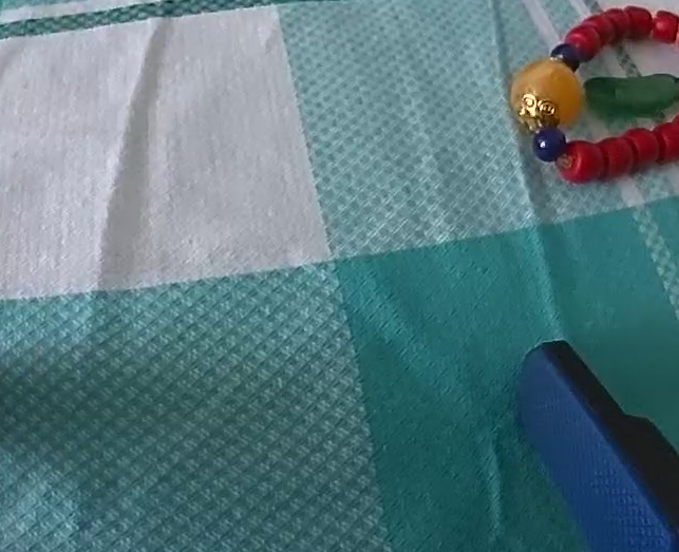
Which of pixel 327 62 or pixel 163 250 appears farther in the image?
pixel 327 62

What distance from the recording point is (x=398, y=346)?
0.395ft

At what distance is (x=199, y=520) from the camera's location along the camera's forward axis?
0.103 metres

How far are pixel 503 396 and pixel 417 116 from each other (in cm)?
6.7

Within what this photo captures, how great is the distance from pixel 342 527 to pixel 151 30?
12.3 centimetres

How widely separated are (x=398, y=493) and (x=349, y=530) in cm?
1.1

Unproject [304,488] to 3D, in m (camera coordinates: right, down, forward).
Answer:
(-0.005, 0.036, 0.107)

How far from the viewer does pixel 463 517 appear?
108mm

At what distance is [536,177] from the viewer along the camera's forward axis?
143 millimetres

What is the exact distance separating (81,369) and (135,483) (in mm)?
23

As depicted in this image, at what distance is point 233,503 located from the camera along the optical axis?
10.5cm

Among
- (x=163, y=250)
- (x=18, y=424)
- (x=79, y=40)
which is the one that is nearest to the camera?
(x=18, y=424)

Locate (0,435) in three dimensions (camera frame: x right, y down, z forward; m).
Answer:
(-0.058, 0.031, 0.103)

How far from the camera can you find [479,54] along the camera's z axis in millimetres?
159

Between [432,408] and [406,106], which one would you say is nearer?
[432,408]

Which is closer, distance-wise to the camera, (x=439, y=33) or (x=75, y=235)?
(x=75, y=235)

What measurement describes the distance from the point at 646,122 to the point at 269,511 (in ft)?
0.422

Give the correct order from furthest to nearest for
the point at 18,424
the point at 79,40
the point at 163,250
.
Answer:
the point at 79,40
the point at 163,250
the point at 18,424

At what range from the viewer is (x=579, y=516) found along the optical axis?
9.2cm

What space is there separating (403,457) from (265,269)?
0.044 m

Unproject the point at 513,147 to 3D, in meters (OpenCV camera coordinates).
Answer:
(0.041, -0.029, 0.146)

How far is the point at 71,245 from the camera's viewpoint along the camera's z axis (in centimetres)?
12.2

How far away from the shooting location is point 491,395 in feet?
0.390
